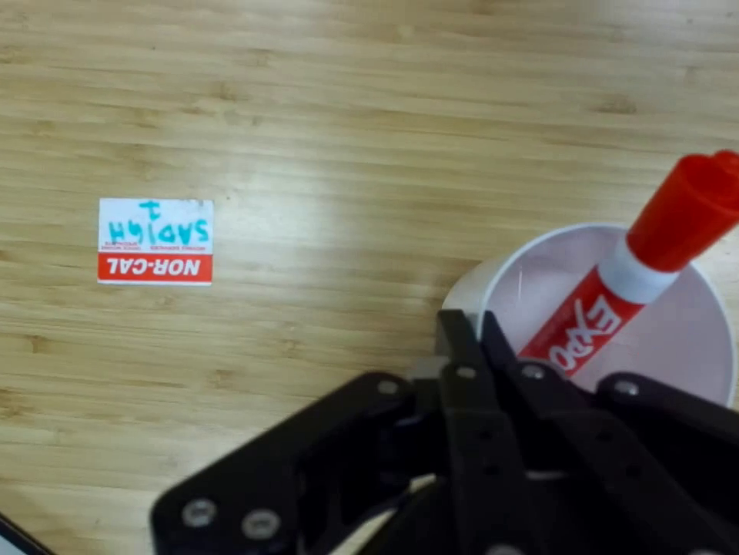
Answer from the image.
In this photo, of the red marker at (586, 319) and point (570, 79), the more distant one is point (570, 79).
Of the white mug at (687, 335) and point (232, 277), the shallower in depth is the white mug at (687, 335).
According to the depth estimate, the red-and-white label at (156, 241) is 0.252 m from the camera.
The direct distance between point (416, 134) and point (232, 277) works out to 0.105 m.
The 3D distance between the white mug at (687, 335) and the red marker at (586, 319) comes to 0.054 m.
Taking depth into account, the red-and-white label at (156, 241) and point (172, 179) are 0.028 m apart.
